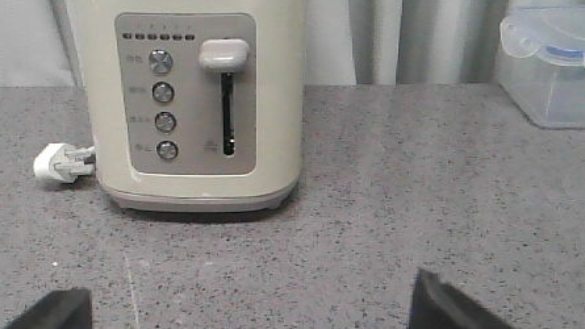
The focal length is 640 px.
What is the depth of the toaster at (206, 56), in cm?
40.2
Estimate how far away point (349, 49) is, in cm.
65.7
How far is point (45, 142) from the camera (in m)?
0.570
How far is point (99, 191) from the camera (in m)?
0.499
